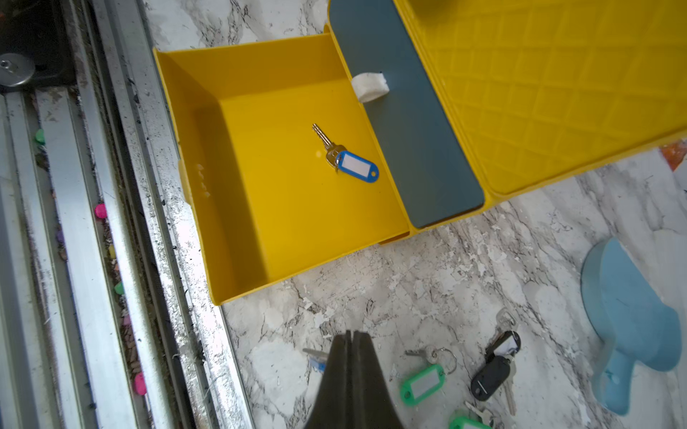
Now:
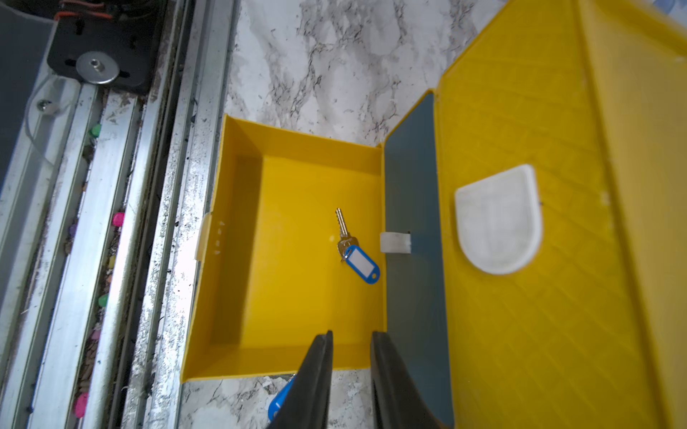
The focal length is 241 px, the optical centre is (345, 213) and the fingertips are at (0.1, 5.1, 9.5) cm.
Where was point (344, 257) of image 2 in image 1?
[338, 165]
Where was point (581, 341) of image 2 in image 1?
out of view
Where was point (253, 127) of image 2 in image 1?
[189, 57]
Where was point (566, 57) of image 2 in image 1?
out of view
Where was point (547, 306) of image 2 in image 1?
out of view
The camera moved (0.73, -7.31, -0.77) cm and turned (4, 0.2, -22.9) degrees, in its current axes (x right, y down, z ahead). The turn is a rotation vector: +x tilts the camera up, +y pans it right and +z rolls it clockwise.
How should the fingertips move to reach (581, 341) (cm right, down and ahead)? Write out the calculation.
Match in image 1: out of view, so can't triangulate
Estimated depth: about 7.6 cm
Right of the camera: about 7.5 cm
Down from the camera: about 3.8 cm
From the fingertips = (right, down, depth) - fingertips = (7.5, 3.8, 7.6) - (0.1, 5.1, 9.5) = (7.4, -1.3, -1.9) cm
Would the fingertips close on that exact spot? no
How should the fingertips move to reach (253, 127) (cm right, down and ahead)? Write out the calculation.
Match in image 1: (189, 57)
Lens distortion: small
With the camera's turn undone = (189, 57) rotated by (-4, -0.2, 22.9) degrees = (262, 34)
Shift in y = 34 - 127 = -93 px
Pixels from centre = 34 - 213 = -179 px
Depth = (focal length * move down - pixels from centre * move ahead) / shift = (241 * (-7.31) - (-179) * (-0.77)) / (-93) = (-1761.71 - 137.83) / (-93) = -1899.54 / (-93) = 20.4 cm
Right of the camera: about -7.8 cm
Down from the camera: about -6.8 cm
From the fingertips = (right, down, depth) - fingertips = (-7.8, -6.8, 20.4) - (0.1, 5.1, 9.5) = (-7.9, -11.9, 10.9) cm
Would the fingertips close on that exact spot? no
